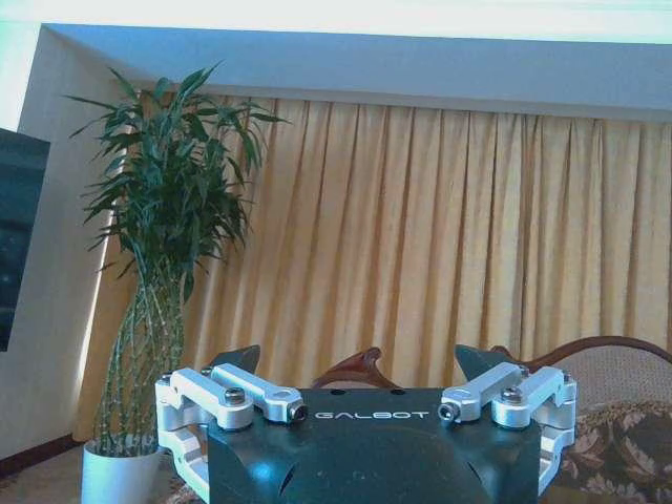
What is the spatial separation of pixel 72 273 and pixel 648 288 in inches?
129.70

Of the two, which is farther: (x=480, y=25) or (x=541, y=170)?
(x=541, y=170)

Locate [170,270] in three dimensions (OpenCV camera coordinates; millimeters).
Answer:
(-768, 63, 1902)

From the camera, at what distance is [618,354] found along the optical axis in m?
1.74

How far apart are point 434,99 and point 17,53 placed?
7.134 ft

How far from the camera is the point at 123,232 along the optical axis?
1.89 meters

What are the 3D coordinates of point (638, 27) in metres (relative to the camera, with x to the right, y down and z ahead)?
(1.214, -0.922, 1.657)

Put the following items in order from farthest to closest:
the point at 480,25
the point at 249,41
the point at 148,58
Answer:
1. the point at 148,58
2. the point at 249,41
3. the point at 480,25

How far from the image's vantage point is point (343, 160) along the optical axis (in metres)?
2.58

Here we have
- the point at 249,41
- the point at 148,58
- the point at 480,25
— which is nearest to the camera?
the point at 480,25

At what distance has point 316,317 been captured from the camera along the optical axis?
2.47 meters

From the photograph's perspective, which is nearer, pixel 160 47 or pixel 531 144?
pixel 160 47

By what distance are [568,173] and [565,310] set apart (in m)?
0.81

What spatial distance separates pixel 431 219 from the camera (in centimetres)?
245.8

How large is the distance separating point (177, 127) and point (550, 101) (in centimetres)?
197.4

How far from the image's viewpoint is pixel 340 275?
2.49m

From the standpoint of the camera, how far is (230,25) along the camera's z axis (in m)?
1.89

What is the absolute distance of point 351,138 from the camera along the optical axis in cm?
259.6

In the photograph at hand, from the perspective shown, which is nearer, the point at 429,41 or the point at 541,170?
the point at 429,41

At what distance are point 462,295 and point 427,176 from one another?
29.02 inches

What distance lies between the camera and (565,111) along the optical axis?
239.8 cm

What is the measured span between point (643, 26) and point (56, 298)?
3119mm

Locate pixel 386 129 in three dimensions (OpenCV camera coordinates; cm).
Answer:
(30.9, -79.4, 258.4)
